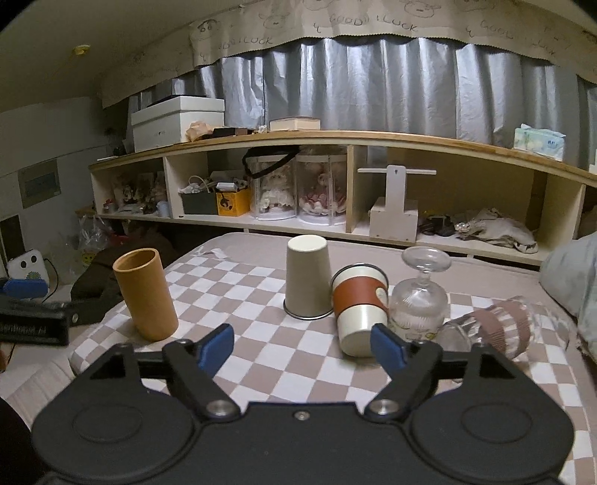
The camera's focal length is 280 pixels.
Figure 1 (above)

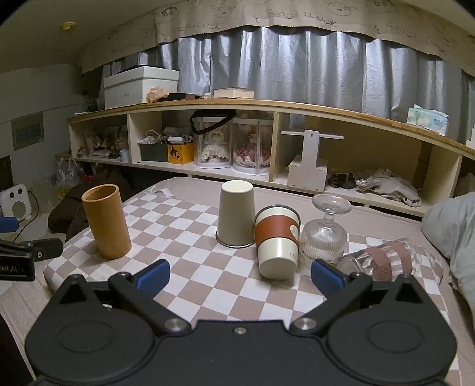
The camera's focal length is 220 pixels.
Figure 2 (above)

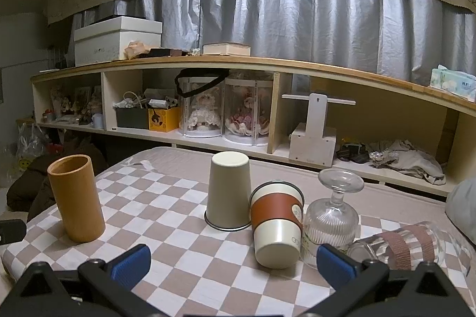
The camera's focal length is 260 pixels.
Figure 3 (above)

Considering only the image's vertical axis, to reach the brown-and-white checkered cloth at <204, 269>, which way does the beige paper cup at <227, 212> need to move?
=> down
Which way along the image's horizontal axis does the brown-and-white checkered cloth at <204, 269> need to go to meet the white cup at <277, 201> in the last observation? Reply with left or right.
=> right
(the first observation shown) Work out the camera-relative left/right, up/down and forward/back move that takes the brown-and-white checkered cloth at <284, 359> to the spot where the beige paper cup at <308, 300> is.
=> right: 30 mm / up: 67 mm / forward: 65 mm
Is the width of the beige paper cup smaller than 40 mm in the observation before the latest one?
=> no
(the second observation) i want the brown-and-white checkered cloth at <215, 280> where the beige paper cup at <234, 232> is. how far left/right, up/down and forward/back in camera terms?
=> right: 28 mm / up: 68 mm / forward: 71 mm
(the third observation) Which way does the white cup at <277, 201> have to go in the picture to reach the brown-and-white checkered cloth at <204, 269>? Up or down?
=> down
